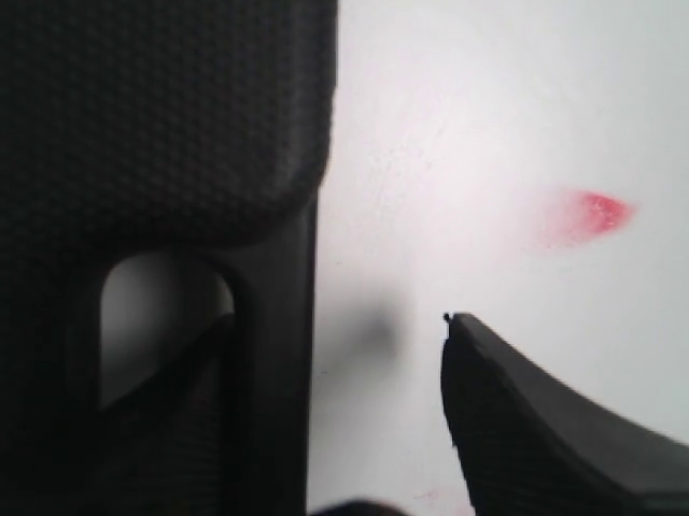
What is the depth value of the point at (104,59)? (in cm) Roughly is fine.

7

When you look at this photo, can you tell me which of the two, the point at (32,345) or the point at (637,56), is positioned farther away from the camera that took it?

point at (637,56)

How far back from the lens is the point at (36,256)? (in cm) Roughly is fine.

7

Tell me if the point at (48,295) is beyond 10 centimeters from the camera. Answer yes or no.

no

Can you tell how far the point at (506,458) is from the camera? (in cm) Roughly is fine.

8

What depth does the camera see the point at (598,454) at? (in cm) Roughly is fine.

6

